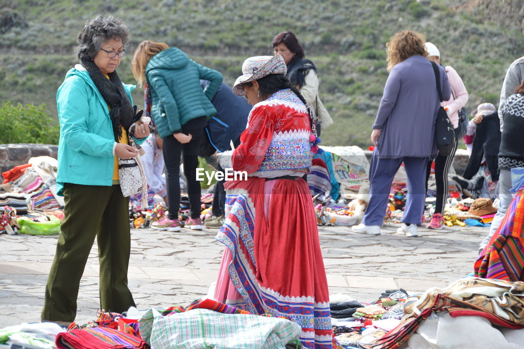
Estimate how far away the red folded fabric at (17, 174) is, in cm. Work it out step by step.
Opposite edges: (3, 179), (31, 164)
True size ≈ 42.0 cm
Size in the image = √((31 - 3)² + (179 - 164)²) = 32 px
Focal length ≈ 1280 px
Depth = focal length · true size / size in the image = 1280 · 42.0 / 32 = 1680.0 cm
